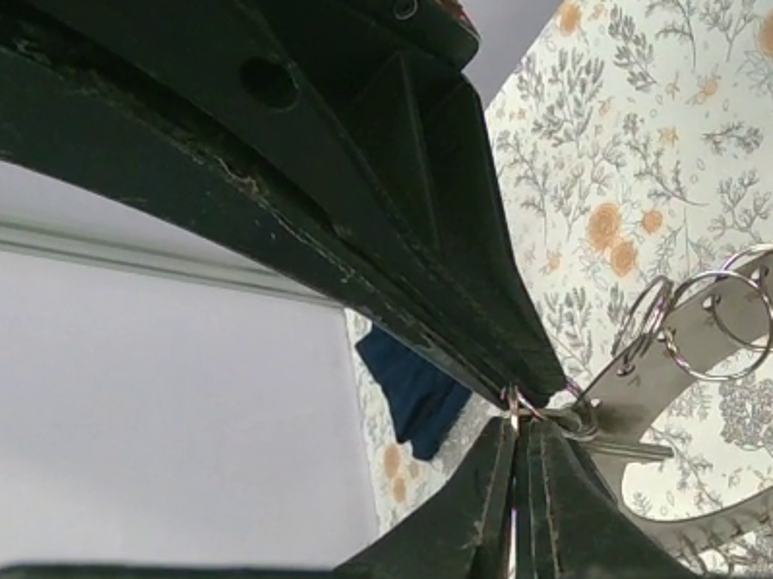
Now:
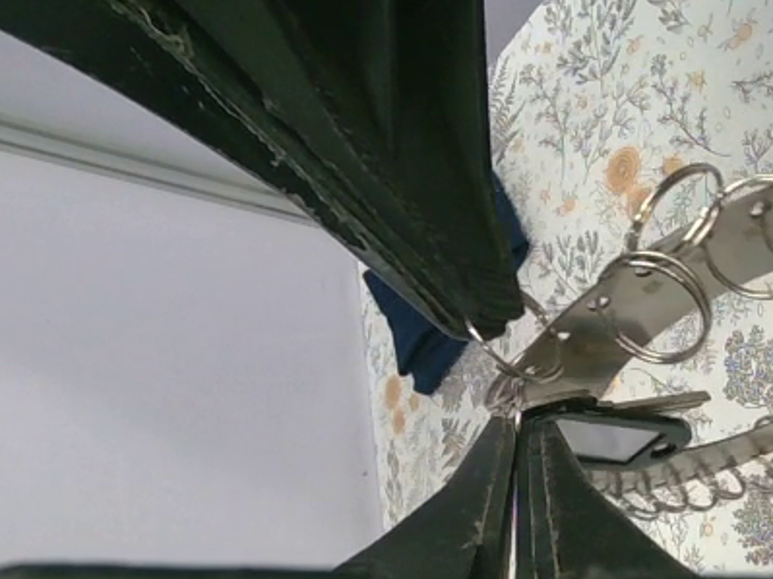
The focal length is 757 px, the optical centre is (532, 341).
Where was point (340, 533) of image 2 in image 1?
out of view
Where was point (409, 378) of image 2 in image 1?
[408, 445]
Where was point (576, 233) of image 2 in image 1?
[563, 290]
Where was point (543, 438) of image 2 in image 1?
on the gripper
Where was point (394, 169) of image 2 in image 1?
moved
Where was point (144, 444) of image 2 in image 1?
[144, 531]
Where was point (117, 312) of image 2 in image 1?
[111, 400]
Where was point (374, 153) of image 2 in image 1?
moved
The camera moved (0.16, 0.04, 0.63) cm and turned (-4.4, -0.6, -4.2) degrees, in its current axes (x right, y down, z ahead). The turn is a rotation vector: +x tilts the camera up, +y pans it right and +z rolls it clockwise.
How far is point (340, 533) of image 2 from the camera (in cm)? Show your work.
In image 1: out of view, so can't triangulate
Estimated depth ≈ 84.6 cm
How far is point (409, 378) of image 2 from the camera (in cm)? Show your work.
In image 1: (408, 445)
Lens distortion: small
Without the rotation = (408, 445) rotated by (4.4, 0.6, 4.2) degrees = (412, 377)
Disparity in x = 412 − 409 = 3 px, too small to triangulate
Estimated depth ≈ 84.8 cm
